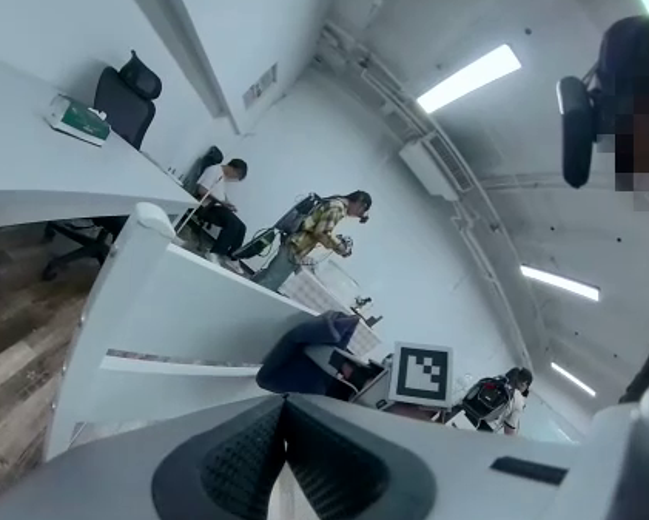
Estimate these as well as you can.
The cloth at pixel (309, 351) appears at a camera distance of 0.27 metres.
Comparing pixel (375, 281) with pixel (292, 102), the object at greater depth is pixel (375, 281).
Looking through the camera, pixel (137, 162) is about 0.57 metres away.
Of pixel (453, 304) and pixel (201, 158), the camera is closer to pixel (201, 158).
In this photo, of pixel (178, 298) and pixel (412, 276), the one closer to the camera is pixel (178, 298).
Taking depth into account, pixel (292, 102) and pixel (412, 276) are 3.14 metres apart.
